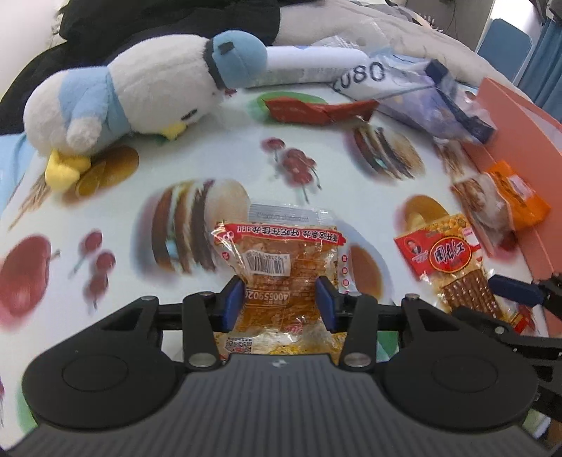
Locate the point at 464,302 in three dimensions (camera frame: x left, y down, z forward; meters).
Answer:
(-0.154, 0.068, 0.173)

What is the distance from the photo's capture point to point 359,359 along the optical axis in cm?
6.0

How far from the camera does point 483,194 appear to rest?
218 millimetres

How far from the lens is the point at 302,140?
27.3 cm

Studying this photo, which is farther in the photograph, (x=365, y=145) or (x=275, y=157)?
(x=365, y=145)

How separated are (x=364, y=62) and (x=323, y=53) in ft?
0.198

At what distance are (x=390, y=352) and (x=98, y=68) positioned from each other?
34.5cm

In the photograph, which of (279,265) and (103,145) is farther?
(103,145)

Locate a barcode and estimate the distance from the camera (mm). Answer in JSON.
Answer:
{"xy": [277, 270], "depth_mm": 137}

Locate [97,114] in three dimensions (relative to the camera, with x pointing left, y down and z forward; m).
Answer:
(0.157, -0.092, 0.172)

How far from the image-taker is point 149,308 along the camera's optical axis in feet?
0.272

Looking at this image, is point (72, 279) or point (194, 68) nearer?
point (72, 279)

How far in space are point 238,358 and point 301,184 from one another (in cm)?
18.9

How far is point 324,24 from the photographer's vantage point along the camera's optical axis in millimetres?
406

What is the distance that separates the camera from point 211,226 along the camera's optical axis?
0.201 meters

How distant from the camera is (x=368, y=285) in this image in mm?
183

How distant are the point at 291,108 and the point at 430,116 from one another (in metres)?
0.172

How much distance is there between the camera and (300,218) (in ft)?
0.517
